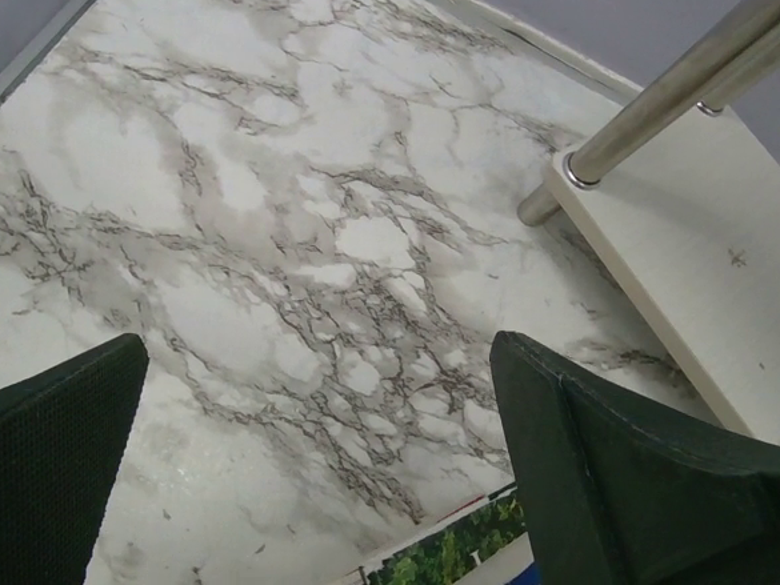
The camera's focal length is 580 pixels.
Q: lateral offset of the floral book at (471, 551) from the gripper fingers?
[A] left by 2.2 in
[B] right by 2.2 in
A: B
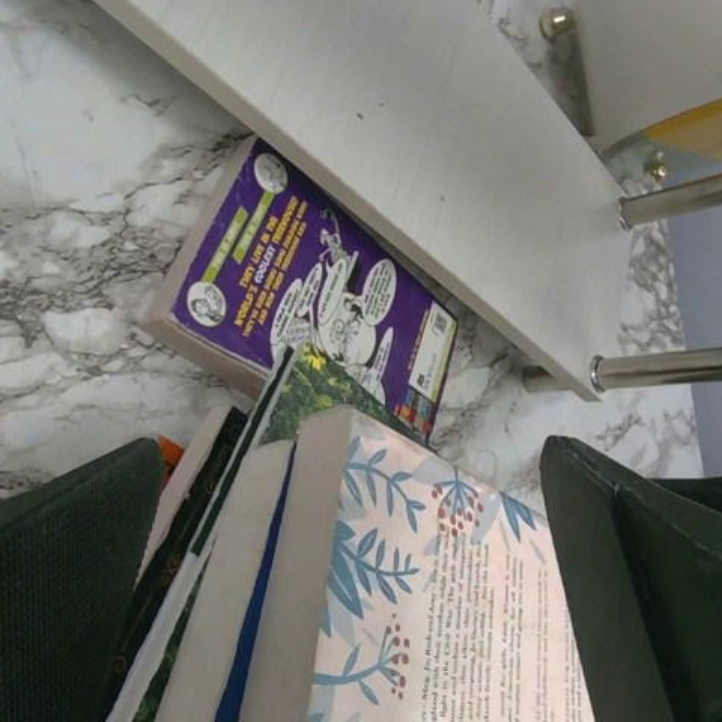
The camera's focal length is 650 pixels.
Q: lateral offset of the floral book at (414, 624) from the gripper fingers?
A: right by 0.7 in
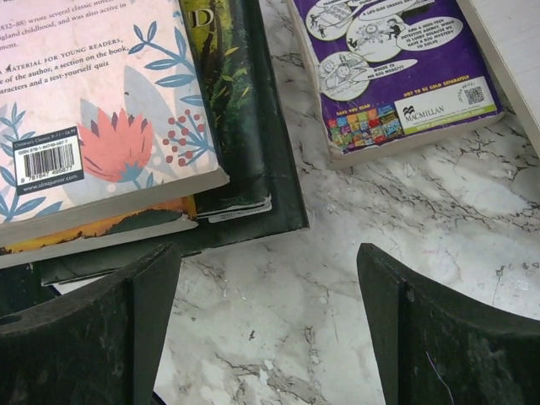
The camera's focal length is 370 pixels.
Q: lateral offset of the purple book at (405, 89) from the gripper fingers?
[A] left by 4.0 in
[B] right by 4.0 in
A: B
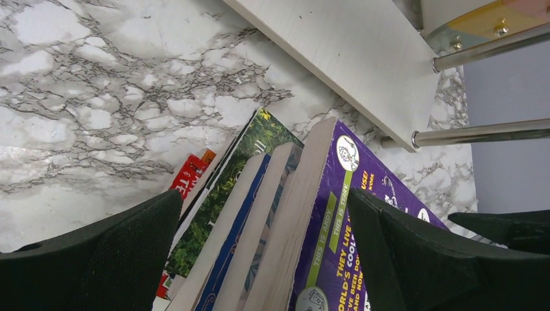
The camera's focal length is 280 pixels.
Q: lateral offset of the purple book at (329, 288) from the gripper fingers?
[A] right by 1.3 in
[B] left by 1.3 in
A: A
